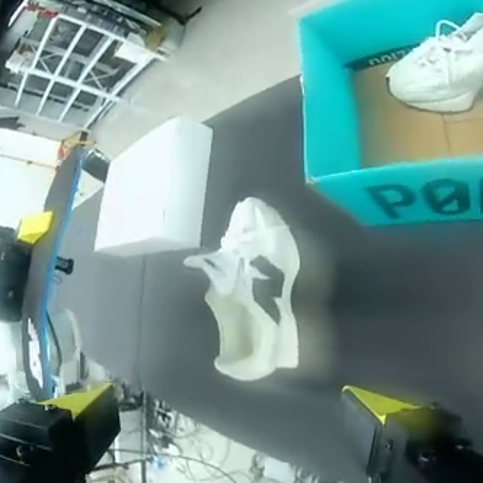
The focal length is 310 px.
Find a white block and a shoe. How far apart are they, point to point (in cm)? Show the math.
White block: at (157, 181), depth ≈ 61.5 cm
Shoe: at (253, 268), depth ≈ 43.5 cm
Offset across the image ≈ 27.0 cm
Depth offset = 61.5 - 43.5 = 18.0 cm
Total distance = √(offset across the image² + depth offset²) = √(27.0² + 18.0²) = 32.4 cm
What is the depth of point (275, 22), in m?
1.689
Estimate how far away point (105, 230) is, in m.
0.797
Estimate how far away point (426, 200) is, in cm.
26.4
